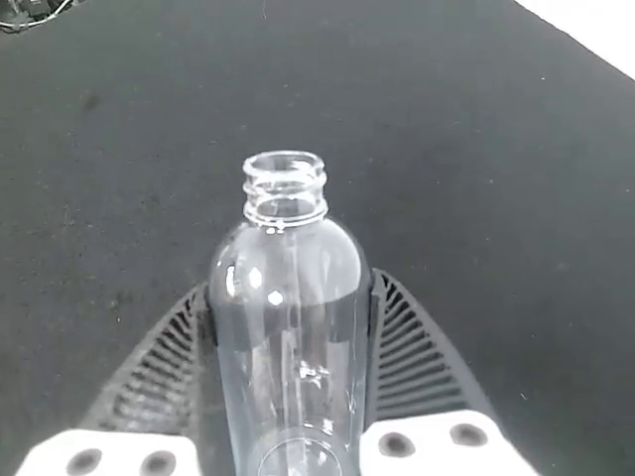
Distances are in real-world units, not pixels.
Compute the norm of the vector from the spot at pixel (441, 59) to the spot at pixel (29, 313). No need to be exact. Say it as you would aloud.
thirty-one centimetres
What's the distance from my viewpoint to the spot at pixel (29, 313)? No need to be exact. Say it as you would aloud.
twenty-seven centimetres
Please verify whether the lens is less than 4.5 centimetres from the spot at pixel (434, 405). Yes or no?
no
